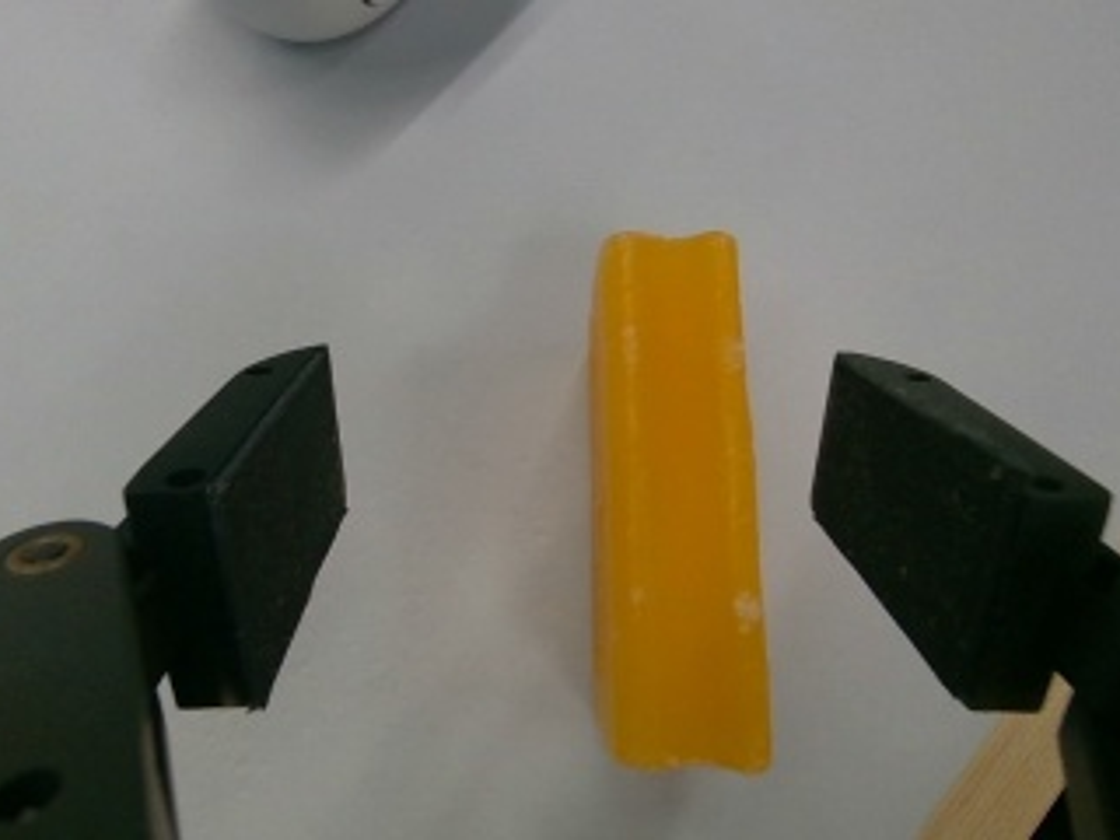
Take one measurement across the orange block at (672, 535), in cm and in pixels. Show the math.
Physical size ~ 10.5 cm
Opposite edges: (653, 237), (688, 765)
Size in the image = sqrt((688 - 653)**2 + (765 - 237)**2) = 529 px
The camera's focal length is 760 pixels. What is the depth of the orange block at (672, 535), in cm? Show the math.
Depth = focal length * physical size / size in the image = 760 * 10.5 / 529 = 15.1 cm
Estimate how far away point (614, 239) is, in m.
0.165
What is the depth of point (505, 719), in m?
0.200
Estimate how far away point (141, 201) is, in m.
0.242
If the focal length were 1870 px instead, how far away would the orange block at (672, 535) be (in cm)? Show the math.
Depth = focal length * physical size / size in the image = 1870 * 10.5 / 529 = 37.1 cm
